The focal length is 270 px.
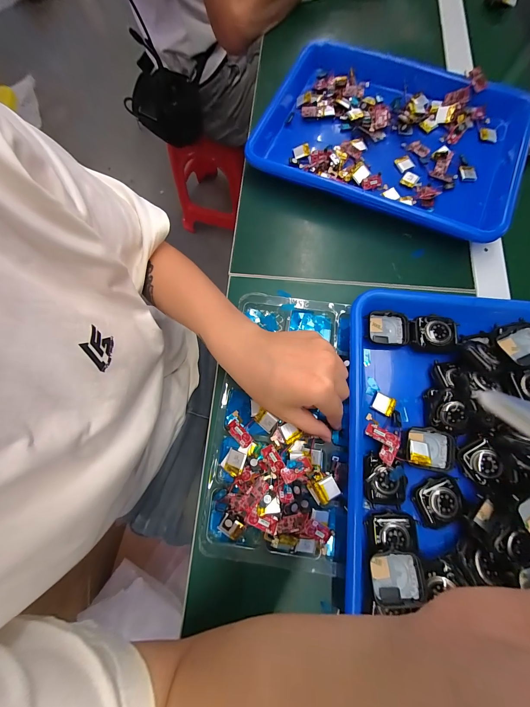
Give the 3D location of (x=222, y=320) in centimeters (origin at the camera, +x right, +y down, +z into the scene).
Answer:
(-4.0, -3.2, 25.4)

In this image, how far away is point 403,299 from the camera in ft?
0.886

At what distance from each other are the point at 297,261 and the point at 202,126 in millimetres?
748

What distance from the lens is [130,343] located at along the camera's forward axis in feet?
0.827

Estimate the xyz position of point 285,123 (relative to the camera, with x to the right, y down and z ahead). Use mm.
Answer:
(29, -329, 381)

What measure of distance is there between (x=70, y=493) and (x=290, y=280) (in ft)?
0.942

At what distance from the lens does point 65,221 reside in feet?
0.575

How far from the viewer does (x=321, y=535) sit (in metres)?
0.236

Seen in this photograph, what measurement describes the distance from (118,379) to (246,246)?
0.213 metres

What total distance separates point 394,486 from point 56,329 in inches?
11.54

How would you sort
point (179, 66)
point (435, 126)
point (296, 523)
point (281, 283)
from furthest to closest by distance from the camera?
point (179, 66) → point (435, 126) → point (281, 283) → point (296, 523)

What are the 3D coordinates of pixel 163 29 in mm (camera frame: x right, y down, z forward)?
(-241, -772, 634)

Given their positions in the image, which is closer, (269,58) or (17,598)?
(17,598)

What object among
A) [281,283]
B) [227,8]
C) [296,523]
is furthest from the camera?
[227,8]

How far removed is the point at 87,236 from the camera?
0.621ft

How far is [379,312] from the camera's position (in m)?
0.279

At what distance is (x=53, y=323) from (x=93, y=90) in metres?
0.888

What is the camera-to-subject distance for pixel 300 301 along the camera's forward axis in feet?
0.975

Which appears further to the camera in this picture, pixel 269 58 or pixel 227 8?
pixel 269 58

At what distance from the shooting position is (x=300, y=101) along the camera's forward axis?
38.1 centimetres

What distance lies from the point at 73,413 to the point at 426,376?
316mm

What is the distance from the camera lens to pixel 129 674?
0.560ft

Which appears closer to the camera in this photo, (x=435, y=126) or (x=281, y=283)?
(x=281, y=283)
